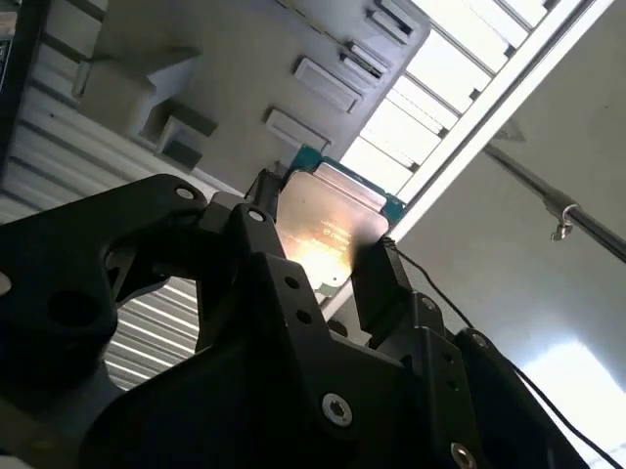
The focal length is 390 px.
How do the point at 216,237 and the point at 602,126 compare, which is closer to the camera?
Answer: point at 216,237
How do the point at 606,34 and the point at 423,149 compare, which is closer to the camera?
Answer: point at 423,149
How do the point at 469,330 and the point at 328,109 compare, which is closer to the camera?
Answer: point at 469,330
